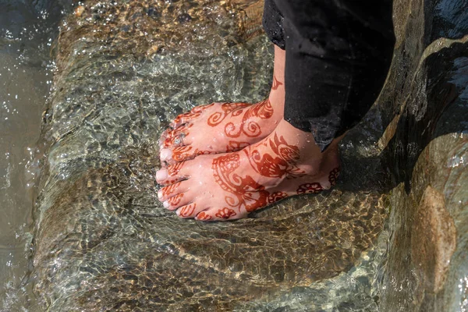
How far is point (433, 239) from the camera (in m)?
1.221
